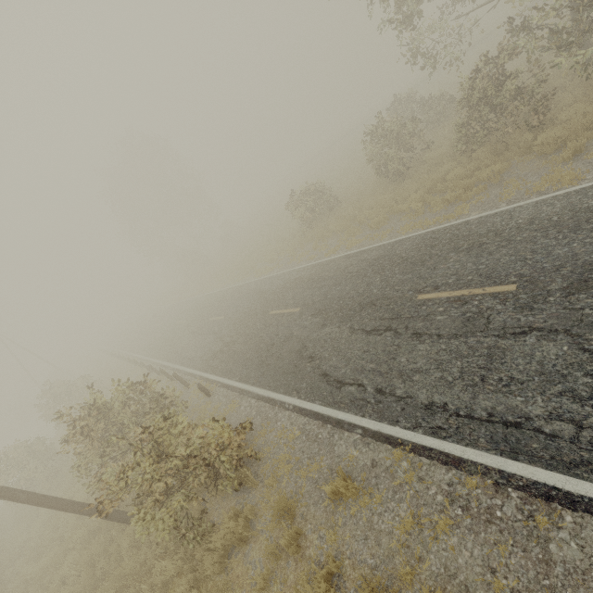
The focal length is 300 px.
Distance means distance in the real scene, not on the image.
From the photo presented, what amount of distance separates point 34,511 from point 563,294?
22.2m

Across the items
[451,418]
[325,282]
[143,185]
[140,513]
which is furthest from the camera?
[143,185]

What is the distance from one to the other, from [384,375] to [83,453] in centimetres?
915

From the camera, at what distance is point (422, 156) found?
53.4 ft

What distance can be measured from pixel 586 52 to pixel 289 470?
569 inches

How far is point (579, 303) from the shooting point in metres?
5.18

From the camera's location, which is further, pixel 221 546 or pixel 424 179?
pixel 424 179

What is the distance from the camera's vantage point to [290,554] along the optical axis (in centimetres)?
518

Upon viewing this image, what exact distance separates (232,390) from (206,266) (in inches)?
1286

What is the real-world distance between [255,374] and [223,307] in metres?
9.79

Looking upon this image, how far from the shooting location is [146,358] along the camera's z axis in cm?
2334

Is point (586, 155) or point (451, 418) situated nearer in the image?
point (451, 418)

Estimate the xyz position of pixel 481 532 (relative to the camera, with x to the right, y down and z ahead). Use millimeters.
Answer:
(2528, 3225, 4055)

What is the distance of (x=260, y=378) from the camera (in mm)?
10250

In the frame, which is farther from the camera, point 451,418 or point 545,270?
point 545,270

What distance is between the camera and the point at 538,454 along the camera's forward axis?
13.6 feet

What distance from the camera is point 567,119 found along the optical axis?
10266 millimetres

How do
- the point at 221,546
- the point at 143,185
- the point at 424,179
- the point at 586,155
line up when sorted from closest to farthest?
the point at 221,546, the point at 586,155, the point at 424,179, the point at 143,185

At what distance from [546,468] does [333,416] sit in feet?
13.0

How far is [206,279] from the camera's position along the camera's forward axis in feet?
106

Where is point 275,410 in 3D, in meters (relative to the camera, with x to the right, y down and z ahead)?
(-0.61, 3.34, 8.72)

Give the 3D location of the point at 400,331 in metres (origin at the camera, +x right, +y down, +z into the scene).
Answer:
(2.63, 0.88, 7.49)
